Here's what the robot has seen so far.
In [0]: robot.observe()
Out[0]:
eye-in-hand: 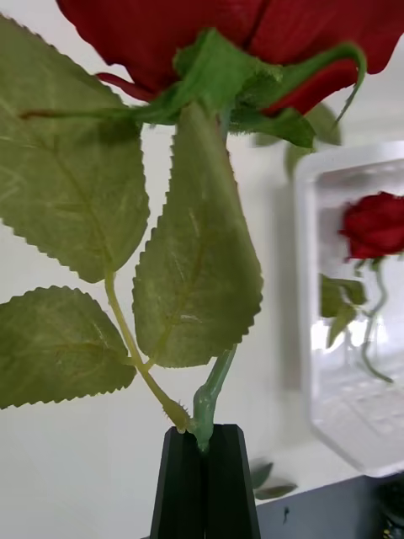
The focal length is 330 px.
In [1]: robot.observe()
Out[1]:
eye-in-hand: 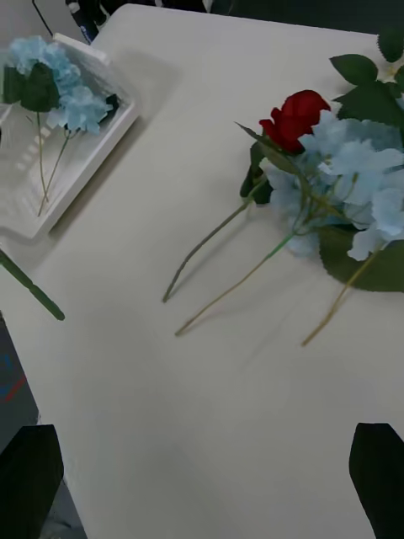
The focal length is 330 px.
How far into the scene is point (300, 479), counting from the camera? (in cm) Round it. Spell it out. Thirty-one centimetres.
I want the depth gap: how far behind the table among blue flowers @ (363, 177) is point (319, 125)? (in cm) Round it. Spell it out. Five centimetres.
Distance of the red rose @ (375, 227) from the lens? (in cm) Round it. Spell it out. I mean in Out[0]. Thirty-four centimetres.
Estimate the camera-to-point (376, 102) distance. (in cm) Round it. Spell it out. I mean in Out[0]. Thirty-six centimetres.
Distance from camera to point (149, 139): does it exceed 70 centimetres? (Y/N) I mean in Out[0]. N.
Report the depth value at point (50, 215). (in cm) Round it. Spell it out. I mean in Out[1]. Sixty-two centimetres.
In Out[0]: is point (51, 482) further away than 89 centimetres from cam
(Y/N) N.
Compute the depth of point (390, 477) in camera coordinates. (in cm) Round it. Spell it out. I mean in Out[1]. Eight centimetres.
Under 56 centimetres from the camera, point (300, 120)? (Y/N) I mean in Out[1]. Y.
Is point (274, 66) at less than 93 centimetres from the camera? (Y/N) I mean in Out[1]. Y.
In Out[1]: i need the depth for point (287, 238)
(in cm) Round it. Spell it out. Thirty-seven centimetres.
